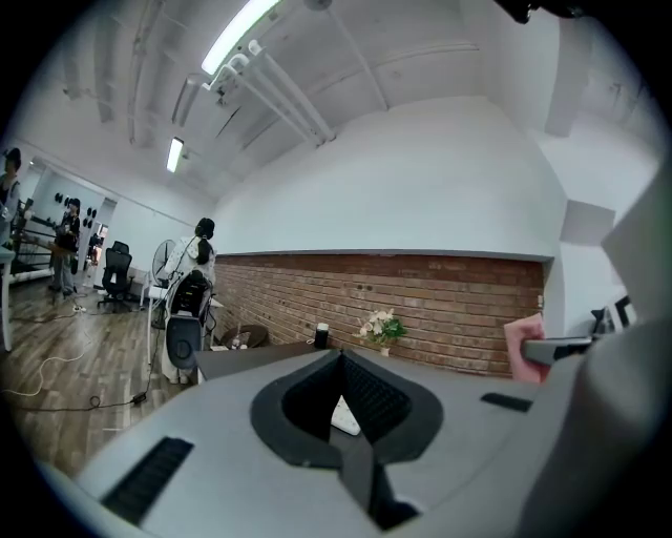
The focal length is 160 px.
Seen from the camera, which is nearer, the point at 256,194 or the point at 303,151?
the point at 303,151

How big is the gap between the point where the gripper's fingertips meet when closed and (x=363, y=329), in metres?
0.68

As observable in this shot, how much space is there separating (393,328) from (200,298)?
59.44 inches

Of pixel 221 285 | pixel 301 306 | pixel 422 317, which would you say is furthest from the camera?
pixel 221 285

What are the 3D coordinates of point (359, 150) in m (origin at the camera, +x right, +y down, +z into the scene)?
(0.194, -1.052, 1.197)

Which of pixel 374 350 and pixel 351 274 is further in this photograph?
pixel 351 274

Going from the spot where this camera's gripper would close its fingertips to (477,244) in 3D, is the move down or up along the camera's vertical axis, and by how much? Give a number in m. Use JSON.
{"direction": "up", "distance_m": 0.181}

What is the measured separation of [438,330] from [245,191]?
3.31m

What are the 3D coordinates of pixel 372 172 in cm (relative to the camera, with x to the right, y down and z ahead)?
(25.9, -72.9, 106.5)

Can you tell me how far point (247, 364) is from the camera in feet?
1.79

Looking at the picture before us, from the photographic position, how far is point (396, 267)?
963mm

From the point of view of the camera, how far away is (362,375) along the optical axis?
0.253 feet

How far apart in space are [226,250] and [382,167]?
8.094 ft

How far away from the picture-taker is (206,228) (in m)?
1.19

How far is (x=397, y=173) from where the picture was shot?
3.120 ft

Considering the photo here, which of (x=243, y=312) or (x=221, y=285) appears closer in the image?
(x=243, y=312)

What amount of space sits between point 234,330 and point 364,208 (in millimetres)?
1611

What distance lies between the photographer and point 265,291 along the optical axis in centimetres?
159.8

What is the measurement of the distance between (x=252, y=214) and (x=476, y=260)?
2.42 meters

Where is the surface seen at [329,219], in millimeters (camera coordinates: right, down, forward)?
(-64, -388, 1172)

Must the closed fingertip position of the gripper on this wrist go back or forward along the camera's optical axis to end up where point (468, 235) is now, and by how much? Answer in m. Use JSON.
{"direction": "forward", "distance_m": 0.548}

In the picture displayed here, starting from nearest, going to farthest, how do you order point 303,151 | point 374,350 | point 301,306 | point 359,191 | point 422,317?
point 422,317, point 374,350, point 359,191, point 301,306, point 303,151

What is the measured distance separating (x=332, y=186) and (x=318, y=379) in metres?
1.41

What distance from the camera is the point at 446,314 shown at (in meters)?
0.75

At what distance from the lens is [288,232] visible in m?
1.41

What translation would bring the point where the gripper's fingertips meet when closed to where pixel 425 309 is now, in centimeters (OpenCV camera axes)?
(48.9, 17.0, 70.4)

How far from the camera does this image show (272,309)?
1.47 metres
